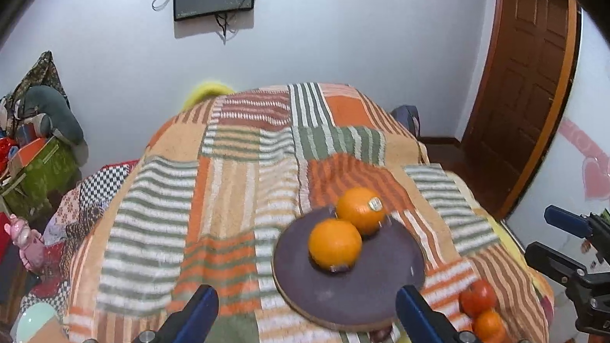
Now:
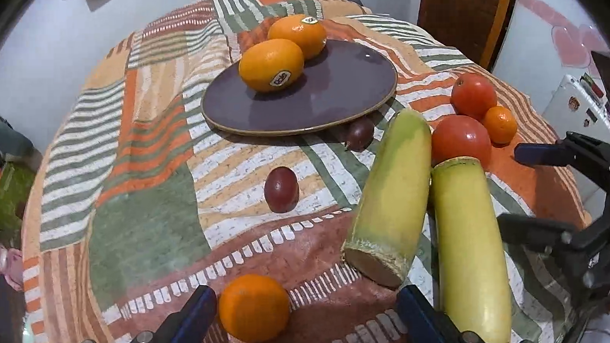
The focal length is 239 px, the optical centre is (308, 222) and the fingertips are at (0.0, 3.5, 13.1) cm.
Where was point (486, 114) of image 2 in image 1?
[479, 315]
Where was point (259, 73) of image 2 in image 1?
[324, 257]
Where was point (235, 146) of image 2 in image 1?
[296, 319]
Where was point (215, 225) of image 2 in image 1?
out of view
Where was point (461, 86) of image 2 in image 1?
[470, 292]
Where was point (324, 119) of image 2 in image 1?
[361, 320]
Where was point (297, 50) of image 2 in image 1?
[357, 242]
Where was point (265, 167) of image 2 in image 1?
out of view
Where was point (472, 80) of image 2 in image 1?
[480, 289]
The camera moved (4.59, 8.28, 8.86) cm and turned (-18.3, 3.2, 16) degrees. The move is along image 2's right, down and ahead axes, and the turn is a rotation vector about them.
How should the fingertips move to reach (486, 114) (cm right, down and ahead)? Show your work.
Match in image 1: (479, 315)
Lens distortion: too large to triangulate
Estimated depth ~ 15.9 cm
Right of the camera ~ 16.7 cm
Down from the camera ~ -10.2 cm
From the fingertips = (right, down, depth) - fingertips = (16.7, -10.2, 15.9) - (0.0, 3.5, 13.1) = (16.7, -13.7, 2.8) cm
Between the fingers? no
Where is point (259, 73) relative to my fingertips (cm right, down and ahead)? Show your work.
Match in image 1: (324, 257)
Lens distortion: too large to triangulate
Estimated depth ~ 17.6 cm
Right of the camera ~ -4.3 cm
Down from the camera ~ -13.1 cm
From the fingertips = (right, down, depth) - fingertips = (-4.3, -13.1, 17.6) - (0.0, 3.5, 13.1) = (-4.3, -16.6, 4.5) cm
Between the fingers? no
